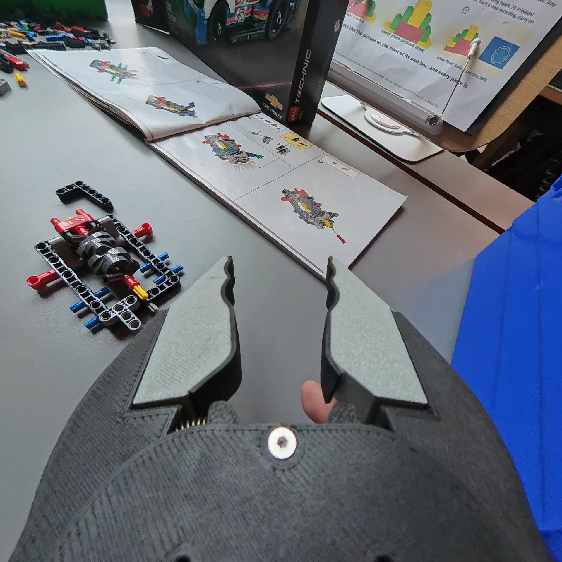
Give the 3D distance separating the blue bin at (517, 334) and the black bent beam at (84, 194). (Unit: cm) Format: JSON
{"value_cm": 34.8}
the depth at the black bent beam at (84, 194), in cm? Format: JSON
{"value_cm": 21.2}
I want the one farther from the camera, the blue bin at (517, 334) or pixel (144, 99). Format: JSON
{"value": "pixel (144, 99)"}
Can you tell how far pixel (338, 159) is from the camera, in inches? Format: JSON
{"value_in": 13.4}
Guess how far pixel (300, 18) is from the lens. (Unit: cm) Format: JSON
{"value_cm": 27.7}
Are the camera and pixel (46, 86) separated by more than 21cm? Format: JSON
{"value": true}
